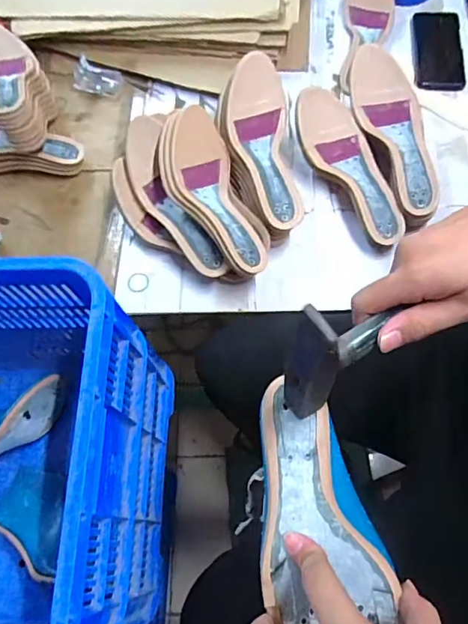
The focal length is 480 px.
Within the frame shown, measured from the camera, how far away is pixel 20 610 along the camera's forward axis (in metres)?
0.680

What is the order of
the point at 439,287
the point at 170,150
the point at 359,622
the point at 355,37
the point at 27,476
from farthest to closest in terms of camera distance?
the point at 355,37
the point at 27,476
the point at 170,150
the point at 439,287
the point at 359,622

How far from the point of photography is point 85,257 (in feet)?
2.449

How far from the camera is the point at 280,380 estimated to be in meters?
0.389

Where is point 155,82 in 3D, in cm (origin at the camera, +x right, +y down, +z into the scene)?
(-12.0, -37.0, 88.2)

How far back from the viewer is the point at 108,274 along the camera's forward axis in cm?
73.4

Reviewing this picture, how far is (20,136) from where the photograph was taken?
74.6 centimetres

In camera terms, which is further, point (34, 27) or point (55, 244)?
point (34, 27)

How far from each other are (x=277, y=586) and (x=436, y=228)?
0.261 metres

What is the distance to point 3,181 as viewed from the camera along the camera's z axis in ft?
2.740

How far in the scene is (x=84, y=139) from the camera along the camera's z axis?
86.8 centimetres

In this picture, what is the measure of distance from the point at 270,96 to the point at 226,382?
404 millimetres

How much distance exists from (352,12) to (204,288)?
57.7 centimetres

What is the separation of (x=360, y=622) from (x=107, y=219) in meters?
0.675

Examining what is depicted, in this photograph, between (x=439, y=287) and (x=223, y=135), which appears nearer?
(x=439, y=287)

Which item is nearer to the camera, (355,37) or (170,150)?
(170,150)

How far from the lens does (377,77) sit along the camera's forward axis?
0.694m

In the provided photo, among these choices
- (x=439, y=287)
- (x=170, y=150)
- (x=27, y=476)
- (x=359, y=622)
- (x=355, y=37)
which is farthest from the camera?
(x=355, y=37)

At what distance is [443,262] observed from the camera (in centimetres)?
30.8

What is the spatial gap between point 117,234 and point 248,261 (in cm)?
23.3

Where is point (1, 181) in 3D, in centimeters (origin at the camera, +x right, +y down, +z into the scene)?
(-35.8, -19.1, 83.7)

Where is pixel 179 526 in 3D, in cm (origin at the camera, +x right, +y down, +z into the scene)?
(-14.3, 62.6, 131.4)

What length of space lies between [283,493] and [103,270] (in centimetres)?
50.0
